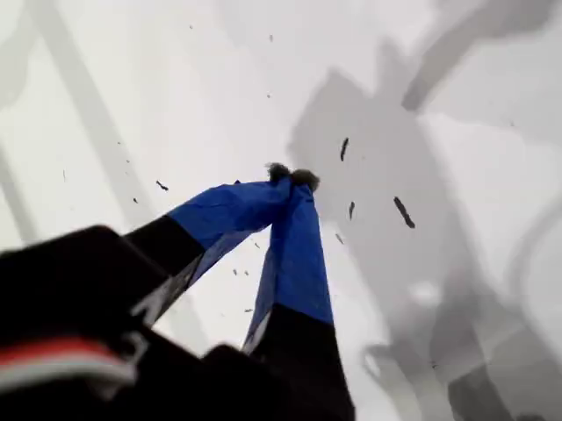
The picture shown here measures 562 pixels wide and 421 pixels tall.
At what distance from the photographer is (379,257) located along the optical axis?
19.3cm

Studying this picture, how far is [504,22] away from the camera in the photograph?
5.60 inches

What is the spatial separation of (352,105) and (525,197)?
73mm

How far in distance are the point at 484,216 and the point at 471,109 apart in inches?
1.61

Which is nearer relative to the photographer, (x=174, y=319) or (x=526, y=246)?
(x=526, y=246)

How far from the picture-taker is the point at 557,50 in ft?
0.451

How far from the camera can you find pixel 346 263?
0.203 m

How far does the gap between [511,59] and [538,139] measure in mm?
29

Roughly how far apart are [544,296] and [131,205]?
21.9cm

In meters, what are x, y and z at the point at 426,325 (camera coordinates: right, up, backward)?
(0.066, -0.051, -0.192)

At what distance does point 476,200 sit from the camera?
165 millimetres

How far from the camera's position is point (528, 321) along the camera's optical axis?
0.557ft

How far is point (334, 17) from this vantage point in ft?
0.555

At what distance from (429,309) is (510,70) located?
0.330 ft

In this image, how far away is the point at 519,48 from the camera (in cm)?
14.2

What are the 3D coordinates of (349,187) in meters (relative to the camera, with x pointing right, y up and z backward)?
(0.031, 0.010, -0.189)

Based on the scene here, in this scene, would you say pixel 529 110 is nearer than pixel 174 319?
Yes

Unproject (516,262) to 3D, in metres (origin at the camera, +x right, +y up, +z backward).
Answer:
(0.090, -0.020, -0.165)

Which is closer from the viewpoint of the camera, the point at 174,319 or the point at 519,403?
the point at 519,403

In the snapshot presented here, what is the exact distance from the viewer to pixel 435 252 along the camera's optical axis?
179 millimetres

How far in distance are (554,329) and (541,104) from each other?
85 millimetres
